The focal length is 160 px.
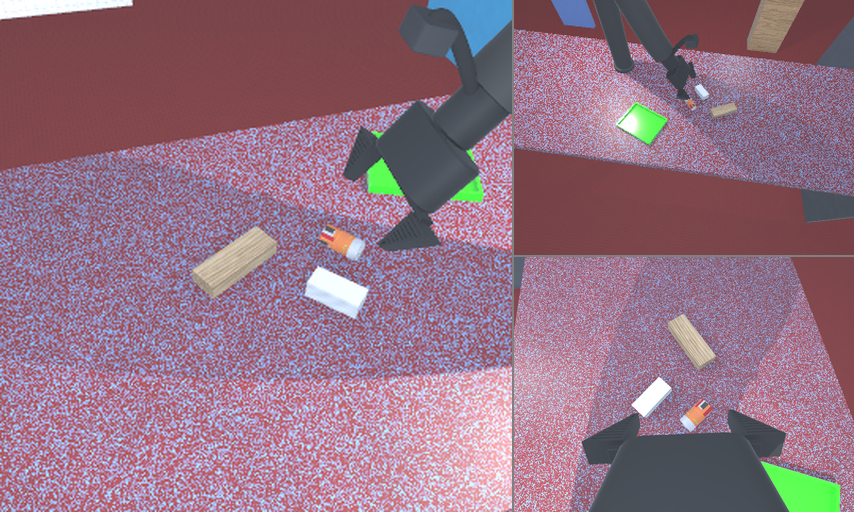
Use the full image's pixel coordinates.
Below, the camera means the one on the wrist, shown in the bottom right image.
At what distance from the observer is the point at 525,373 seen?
28.3 centimetres

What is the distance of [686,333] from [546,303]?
0.968 ft

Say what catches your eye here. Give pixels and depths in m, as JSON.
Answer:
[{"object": "battery", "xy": [696, 415], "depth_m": 0.244}, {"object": "block", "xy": [652, 397], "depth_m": 0.252}]

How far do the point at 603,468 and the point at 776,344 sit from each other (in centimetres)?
37.3

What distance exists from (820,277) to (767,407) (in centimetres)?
166.8

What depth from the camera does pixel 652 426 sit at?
10.39 inches

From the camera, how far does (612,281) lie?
0.336 meters

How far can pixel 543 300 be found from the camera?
321mm

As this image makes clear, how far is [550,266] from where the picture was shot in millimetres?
344

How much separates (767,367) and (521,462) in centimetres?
43.9

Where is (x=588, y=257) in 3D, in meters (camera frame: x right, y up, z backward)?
(-0.211, 0.281, -0.351)

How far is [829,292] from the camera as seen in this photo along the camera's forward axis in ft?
4.107

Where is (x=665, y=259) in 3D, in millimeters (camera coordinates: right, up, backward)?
(-40, 279, -354)

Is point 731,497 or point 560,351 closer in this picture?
point 731,497

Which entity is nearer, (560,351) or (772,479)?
(772,479)

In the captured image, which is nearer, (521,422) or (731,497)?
(731,497)

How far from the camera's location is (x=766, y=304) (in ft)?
1.076

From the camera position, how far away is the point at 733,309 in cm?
32.4
